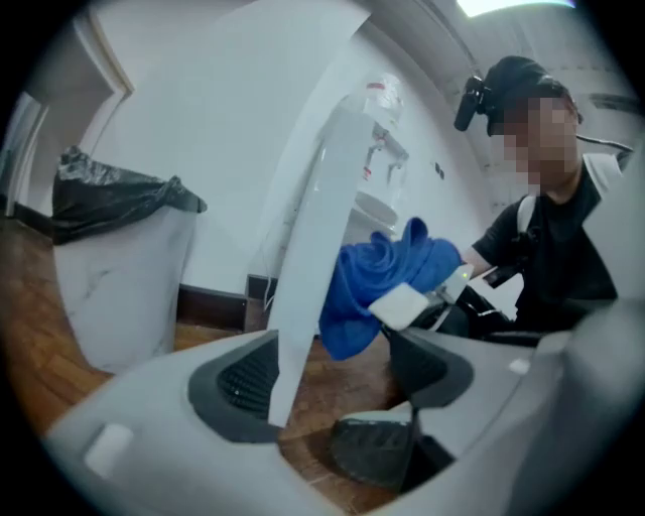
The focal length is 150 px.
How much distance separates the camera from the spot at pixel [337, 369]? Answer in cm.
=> 33.1 centimeters
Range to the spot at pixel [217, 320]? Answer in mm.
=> 316 millimeters
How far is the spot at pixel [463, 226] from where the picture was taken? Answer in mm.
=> 1607 millimeters
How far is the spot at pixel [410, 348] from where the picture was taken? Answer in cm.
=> 6.3 centimeters
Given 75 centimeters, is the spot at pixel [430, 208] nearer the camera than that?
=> No
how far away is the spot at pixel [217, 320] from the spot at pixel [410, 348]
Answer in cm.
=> 41.8 centimeters
